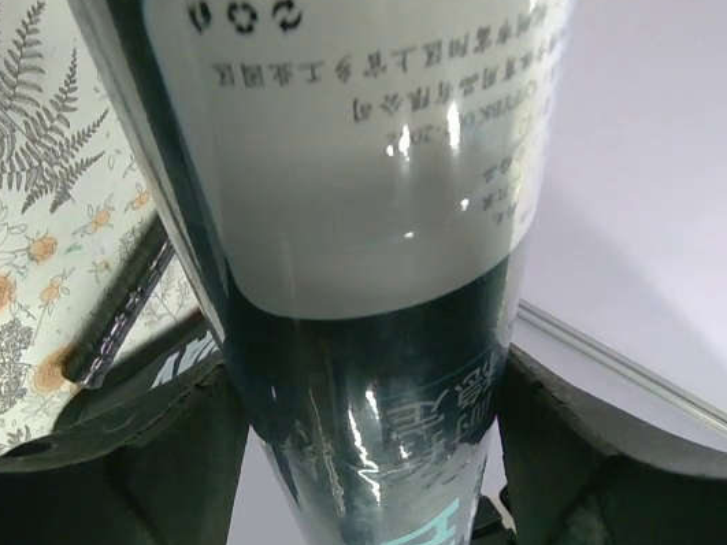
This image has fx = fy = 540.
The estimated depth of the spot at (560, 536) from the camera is 9 cm.
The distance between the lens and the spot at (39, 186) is 31 cm.
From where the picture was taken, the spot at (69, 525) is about 6 cm away.
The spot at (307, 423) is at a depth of 10 cm.
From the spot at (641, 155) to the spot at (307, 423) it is 72 cm.
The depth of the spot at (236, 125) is 6 cm.
